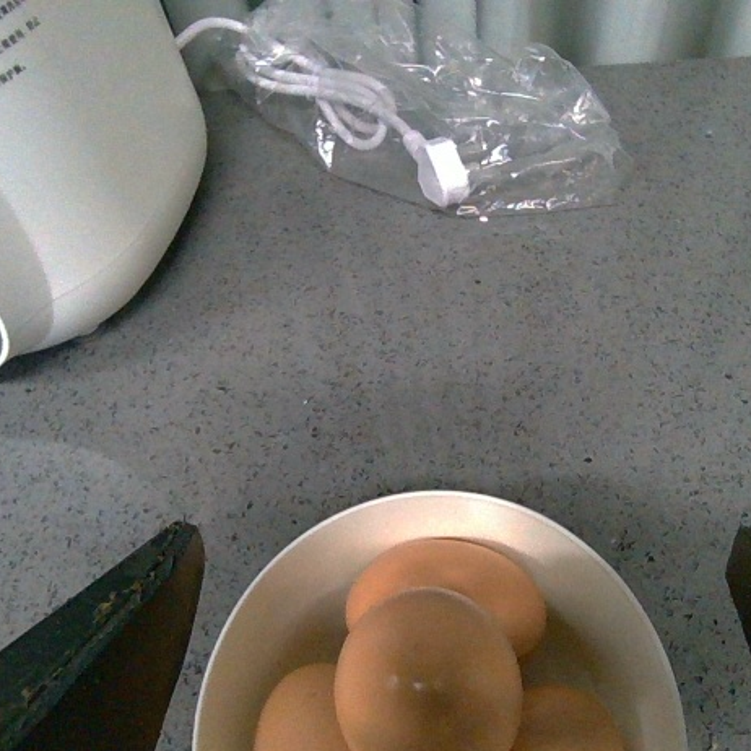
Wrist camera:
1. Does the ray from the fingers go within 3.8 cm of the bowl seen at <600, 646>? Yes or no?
no
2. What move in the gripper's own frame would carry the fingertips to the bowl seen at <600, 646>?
right: 4.5 cm, down: 7.5 cm, forward: 4.1 cm
